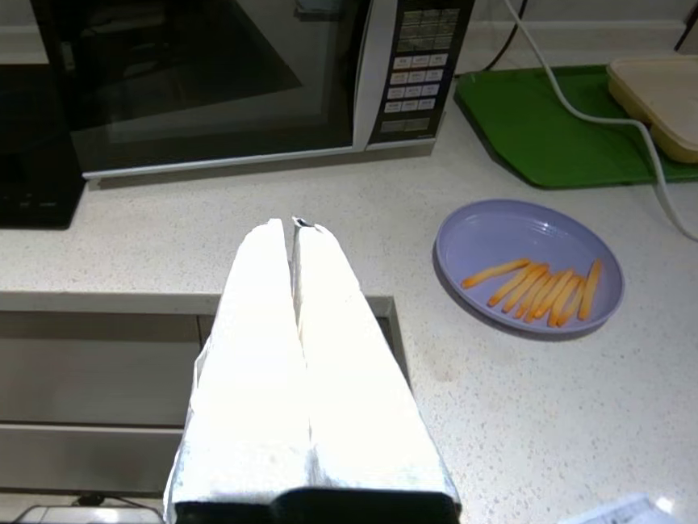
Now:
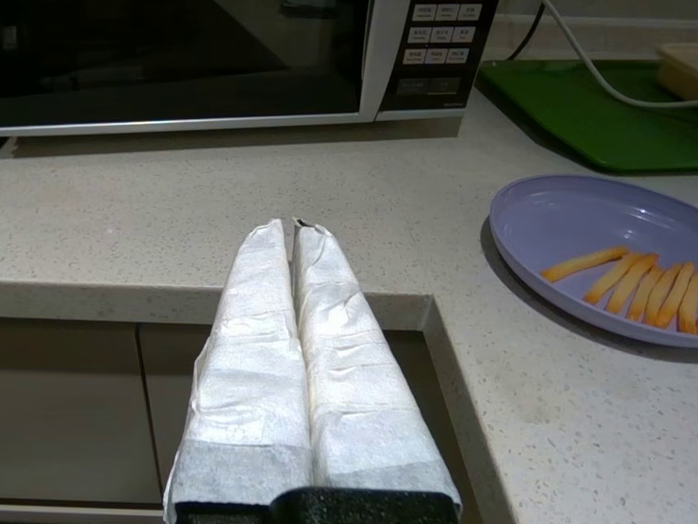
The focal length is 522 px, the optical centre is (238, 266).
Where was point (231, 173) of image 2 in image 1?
[258, 199]
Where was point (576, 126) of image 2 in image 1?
[526, 144]
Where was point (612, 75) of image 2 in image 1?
[573, 83]
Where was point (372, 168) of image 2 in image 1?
[361, 190]
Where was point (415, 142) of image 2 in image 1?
[397, 163]
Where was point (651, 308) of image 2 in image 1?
[533, 305]
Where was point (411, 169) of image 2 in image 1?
[391, 190]
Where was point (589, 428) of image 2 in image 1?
[474, 384]
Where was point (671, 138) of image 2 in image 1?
[599, 153]
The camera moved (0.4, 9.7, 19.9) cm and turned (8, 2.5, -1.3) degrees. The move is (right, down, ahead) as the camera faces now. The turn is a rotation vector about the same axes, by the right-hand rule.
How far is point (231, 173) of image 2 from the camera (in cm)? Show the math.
Match in image 1: (258, 199)
Lens distortion: small
With the camera's turn undone = (258, 199) rotated by (-8, -2.5, 1.3) degrees = (236, 272)
Parallax in y = 272 − 173 = 99 px
Pixels from centre = 272 − 266 = 6 px
Depth = (focal length × move down − pixels from centre × move ahead) ÷ parallax = (522 × 9.7 − 6 × 19.9) ÷ 99 = (5063.4 − 119.4) ÷ 99 = 4944 ÷ 99 = 49.9 cm
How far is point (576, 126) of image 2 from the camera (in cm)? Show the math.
Match in image 1: (526, 144)
Lens distortion: small
With the camera's turn undone = (526, 144) rotated by (-8, -2.5, 1.3) degrees = (493, 227)
Parallax in y = 227 − 126 = 101 px
Pixels from centre = 227 − 266 = -39 px
Depth = (focal length × move down − pixels from centre × move ahead) ÷ parallax = (522 × 9.7 − (-39) × 19.9) ÷ 101 = (5063.4 − (-776.1)) ÷ 101 = 5839.5 ÷ 101 = 57.8 cm
